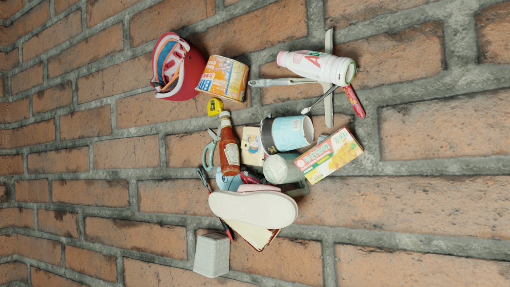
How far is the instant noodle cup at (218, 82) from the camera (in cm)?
108.5
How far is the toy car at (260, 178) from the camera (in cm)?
106.5
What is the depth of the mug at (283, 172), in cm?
96.7
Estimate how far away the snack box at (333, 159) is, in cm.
90.8
